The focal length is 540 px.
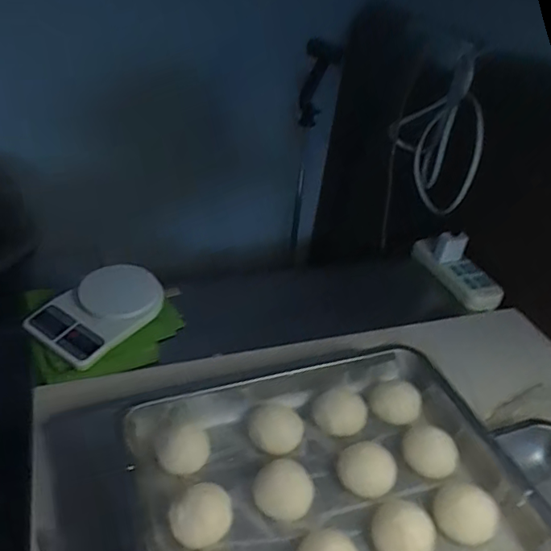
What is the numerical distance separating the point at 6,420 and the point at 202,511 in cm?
98.8

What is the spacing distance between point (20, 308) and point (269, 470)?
69.5 centimetres

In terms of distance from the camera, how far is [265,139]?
4.682 ft

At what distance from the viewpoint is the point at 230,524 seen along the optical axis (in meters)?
0.543

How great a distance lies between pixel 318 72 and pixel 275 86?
0.102 m

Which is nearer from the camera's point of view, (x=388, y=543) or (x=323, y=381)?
(x=388, y=543)

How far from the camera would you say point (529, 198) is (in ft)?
3.197

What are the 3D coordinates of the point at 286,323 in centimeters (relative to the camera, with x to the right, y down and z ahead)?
(1.9, 8.2, 93.2)

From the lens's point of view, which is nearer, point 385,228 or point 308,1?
point 308,1

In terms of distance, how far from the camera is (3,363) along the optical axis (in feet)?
3.860

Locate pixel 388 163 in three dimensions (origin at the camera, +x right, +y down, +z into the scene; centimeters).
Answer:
(26.2, -26.0, 125.4)

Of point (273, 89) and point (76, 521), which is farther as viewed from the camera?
point (273, 89)

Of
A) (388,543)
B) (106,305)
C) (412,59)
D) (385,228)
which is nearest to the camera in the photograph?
(388,543)

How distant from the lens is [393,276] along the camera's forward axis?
1.082 m

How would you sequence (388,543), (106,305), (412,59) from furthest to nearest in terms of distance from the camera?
(412,59), (106,305), (388,543)

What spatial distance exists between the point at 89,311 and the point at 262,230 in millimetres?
1120

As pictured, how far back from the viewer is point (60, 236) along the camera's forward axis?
53.10 inches

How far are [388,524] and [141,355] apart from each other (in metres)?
0.449

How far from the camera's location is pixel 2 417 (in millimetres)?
1301

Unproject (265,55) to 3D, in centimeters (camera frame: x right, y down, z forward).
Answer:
(-1.8, -38.7, 95.4)

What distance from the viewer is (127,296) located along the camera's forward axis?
85.1 cm

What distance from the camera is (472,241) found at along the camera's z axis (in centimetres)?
105.6

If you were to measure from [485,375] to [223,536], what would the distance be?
483 mm
